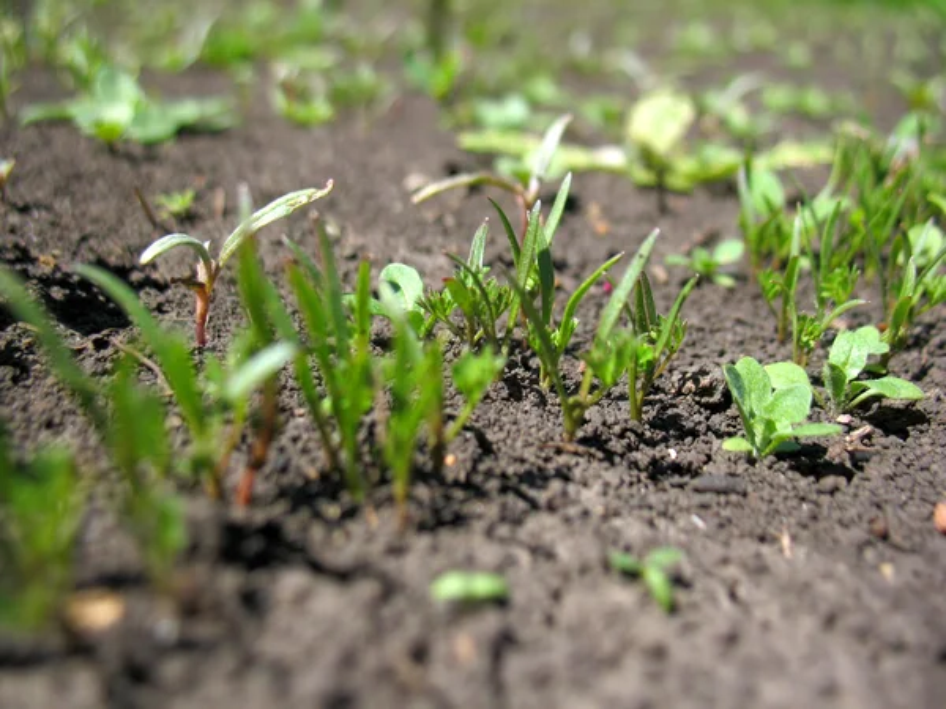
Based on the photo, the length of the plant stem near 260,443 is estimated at 0.8 inches.
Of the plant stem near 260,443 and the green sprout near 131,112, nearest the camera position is the plant stem.
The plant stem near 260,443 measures 0.1 inches across.
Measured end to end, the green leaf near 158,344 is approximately 1.1 inches.
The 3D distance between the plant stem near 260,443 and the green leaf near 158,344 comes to 0.8 inches.
